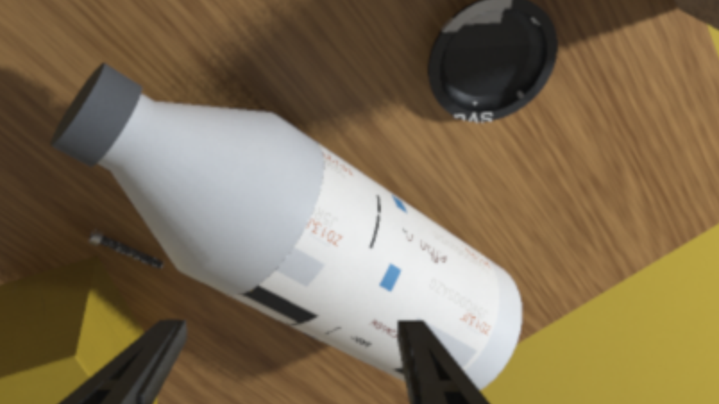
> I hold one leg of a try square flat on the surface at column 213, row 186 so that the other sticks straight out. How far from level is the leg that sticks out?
Roughly 54°
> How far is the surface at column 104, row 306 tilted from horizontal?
Roughly 90°
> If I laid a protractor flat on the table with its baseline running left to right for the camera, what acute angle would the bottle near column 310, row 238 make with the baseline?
Roughly 43°
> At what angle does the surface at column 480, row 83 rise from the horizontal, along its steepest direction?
Roughly 0°
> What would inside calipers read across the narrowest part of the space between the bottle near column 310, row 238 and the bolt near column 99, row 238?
Roughly 3 cm
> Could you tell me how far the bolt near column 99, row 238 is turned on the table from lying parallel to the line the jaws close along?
Roughly 39°
